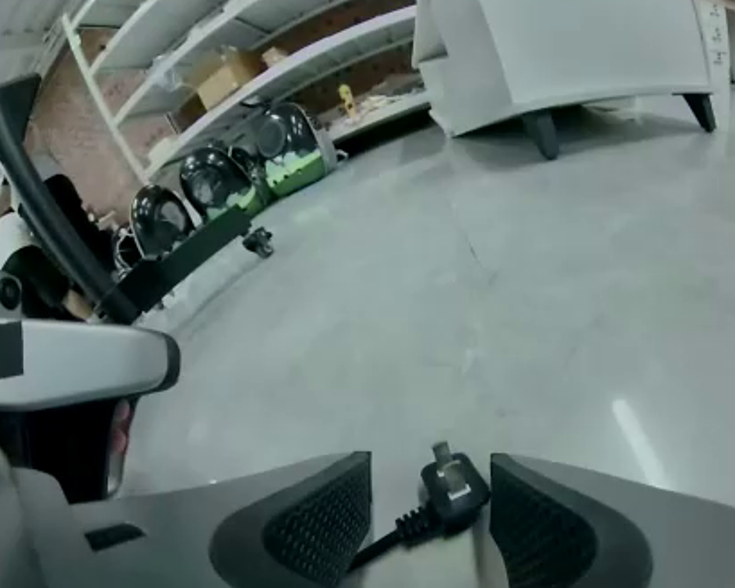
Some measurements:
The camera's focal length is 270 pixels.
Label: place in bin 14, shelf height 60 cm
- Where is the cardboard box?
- The cardboard box is on one of the white shelves.
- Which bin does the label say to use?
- Bin 14
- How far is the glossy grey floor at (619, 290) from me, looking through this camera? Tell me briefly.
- It's 13.0 centimetres away.
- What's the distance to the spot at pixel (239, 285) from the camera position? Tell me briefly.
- Looks like 51.2 centimetres.
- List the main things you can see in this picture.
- There are gripper jaws, a black plug with a cord, a grey floor, shelves with a cardboard box, shiny black and green objects, and a white piece of furniture with dark legs.
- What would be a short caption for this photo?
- Gripper with a black power plug
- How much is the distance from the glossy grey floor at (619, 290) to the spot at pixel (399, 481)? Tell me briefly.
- Just about 17.6 centimetres.
